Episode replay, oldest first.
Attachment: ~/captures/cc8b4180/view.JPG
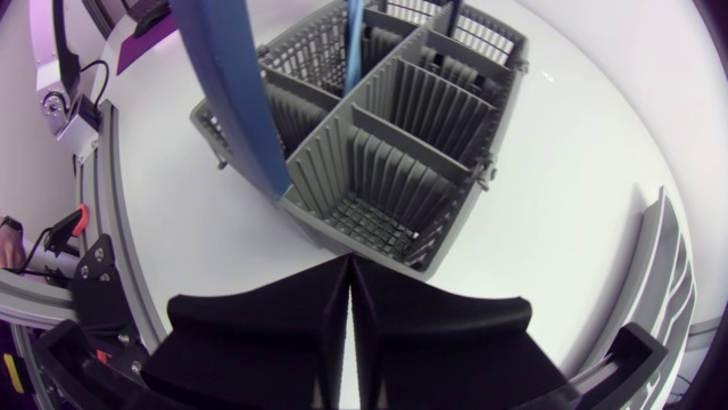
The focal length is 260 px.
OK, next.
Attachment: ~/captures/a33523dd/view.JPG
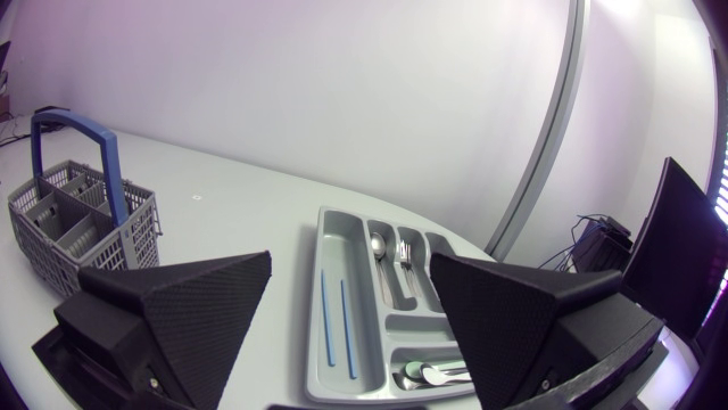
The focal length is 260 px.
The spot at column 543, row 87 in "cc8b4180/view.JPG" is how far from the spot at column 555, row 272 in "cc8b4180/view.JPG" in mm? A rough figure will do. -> 274 mm
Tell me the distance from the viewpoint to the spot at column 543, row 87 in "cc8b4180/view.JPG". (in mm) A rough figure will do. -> 292 mm
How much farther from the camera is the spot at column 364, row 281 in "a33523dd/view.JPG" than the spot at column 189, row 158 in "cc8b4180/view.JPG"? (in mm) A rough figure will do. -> 130 mm
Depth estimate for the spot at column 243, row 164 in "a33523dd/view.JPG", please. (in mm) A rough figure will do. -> 713 mm
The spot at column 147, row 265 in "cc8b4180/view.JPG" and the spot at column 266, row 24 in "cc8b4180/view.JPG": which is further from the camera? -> The spot at column 266, row 24 in "cc8b4180/view.JPG"
